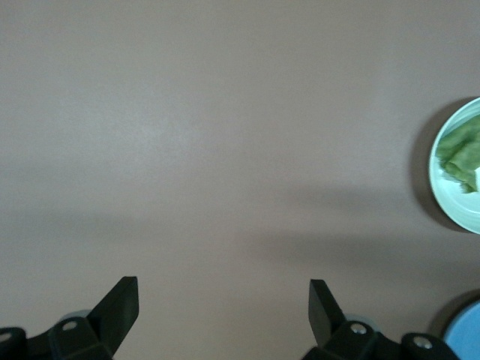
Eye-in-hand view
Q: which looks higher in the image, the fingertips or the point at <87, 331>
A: the fingertips
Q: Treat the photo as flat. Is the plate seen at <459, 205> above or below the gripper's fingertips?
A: above
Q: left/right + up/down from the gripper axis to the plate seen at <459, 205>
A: 32.6 centimeters right, 0.7 centimeters up
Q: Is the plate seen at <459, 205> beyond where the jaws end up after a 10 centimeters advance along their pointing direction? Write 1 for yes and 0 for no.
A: 1
